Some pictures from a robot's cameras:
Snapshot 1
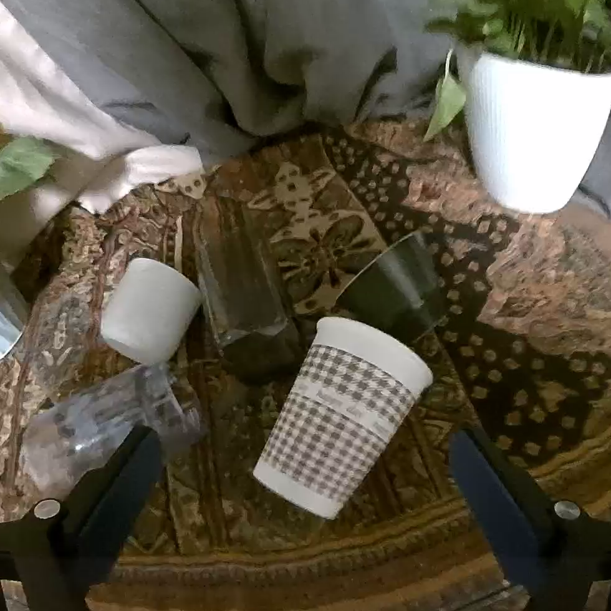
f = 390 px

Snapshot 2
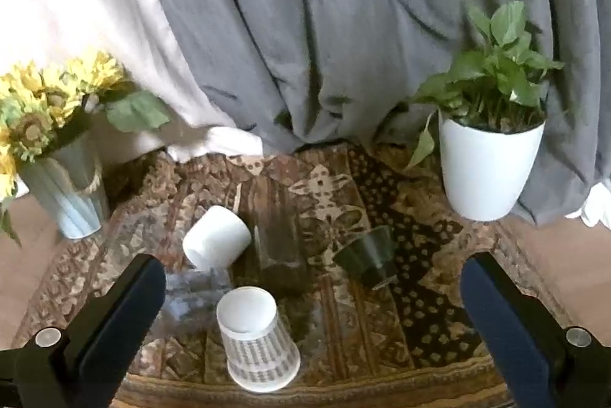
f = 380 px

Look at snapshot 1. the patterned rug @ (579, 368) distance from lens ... 21 cm
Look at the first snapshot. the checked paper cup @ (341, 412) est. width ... 6 cm
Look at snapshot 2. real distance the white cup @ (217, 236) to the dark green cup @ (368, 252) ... 18 cm
